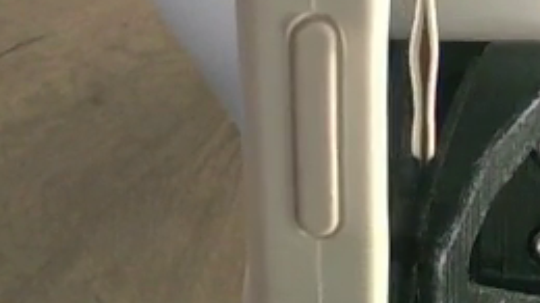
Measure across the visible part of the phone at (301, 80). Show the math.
Physical span ≈ 1.2 cm
Opposite edges: (242, 83), (386, 78)
Apparent span = √((386 − 242)² + (83 − 78)²) = 144 px
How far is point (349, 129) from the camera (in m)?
0.068
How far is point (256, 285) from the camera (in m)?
0.073
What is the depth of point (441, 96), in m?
0.182
